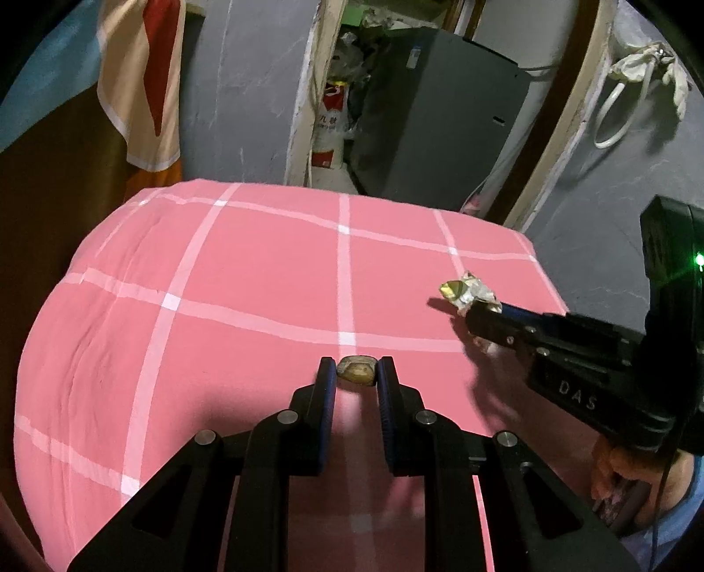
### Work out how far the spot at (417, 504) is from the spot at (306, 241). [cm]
18.5 cm

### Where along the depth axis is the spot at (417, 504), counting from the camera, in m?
0.098 m

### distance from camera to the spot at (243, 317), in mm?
143 mm

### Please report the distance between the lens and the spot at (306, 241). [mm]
198 mm

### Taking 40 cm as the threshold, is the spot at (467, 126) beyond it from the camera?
Yes

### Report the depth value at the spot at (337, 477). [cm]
10.3 cm

